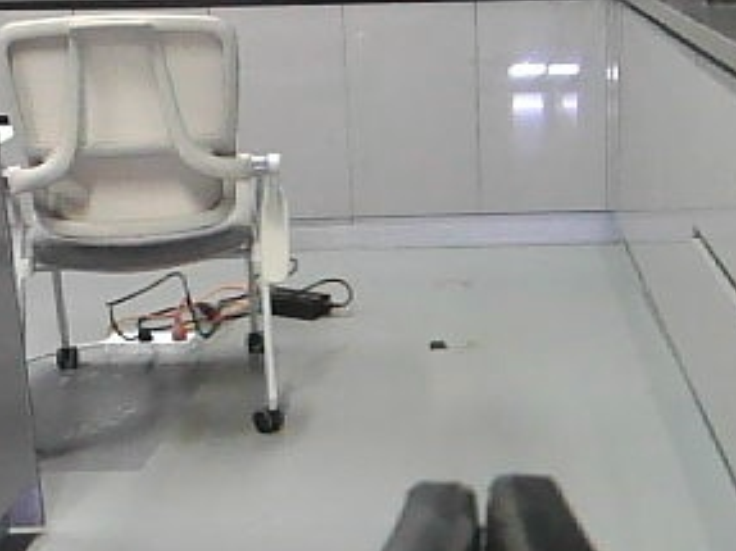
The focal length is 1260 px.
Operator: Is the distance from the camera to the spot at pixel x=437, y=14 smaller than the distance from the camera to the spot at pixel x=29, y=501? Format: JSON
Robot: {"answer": false}
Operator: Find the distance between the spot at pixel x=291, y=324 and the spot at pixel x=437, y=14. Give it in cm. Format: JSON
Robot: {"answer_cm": 113}
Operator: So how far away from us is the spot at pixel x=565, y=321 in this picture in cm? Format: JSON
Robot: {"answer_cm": 323}
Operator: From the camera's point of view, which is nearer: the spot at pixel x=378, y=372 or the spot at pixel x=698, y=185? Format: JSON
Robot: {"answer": "spot at pixel x=698, y=185"}
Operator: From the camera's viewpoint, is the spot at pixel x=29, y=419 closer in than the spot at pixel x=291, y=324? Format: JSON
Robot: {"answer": true}
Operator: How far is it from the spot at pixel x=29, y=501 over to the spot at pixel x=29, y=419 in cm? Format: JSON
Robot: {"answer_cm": 14}
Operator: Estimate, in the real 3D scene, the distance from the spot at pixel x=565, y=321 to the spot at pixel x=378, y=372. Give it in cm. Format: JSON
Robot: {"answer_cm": 56}
